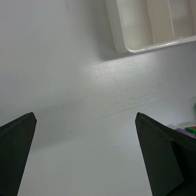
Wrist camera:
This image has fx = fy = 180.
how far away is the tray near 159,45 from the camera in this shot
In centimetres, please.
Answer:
24.6cm
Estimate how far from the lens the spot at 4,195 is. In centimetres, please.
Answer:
9.8cm
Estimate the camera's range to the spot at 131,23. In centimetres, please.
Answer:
32.8cm
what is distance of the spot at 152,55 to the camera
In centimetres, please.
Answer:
34.5cm
